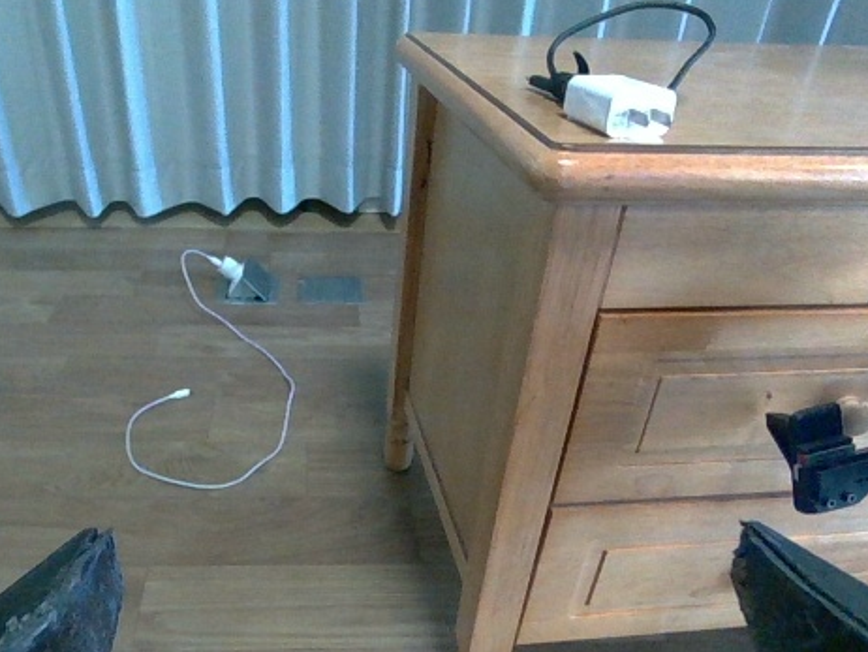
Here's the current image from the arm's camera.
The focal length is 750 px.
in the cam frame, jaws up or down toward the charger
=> up
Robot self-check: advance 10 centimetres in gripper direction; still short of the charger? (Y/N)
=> Y.
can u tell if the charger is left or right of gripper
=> right
